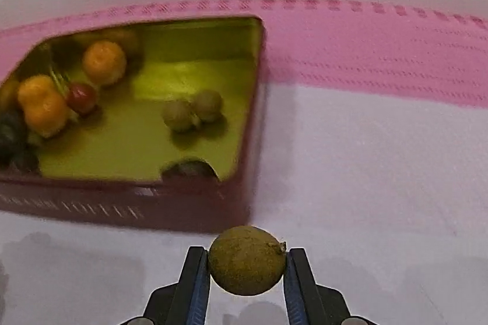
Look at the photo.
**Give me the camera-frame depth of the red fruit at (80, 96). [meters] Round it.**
approximately 0.29 m

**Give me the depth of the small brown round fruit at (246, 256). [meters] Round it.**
approximately 0.11 m

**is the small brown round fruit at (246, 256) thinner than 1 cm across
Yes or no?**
no

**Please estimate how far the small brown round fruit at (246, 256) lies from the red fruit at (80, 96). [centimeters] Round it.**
approximately 24 cm

